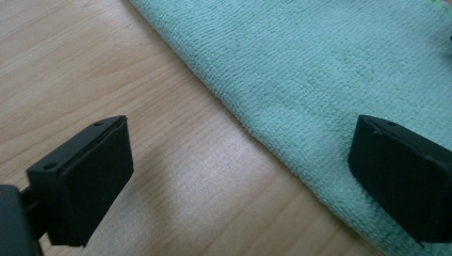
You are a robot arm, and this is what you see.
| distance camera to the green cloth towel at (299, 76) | 0.112 m. |
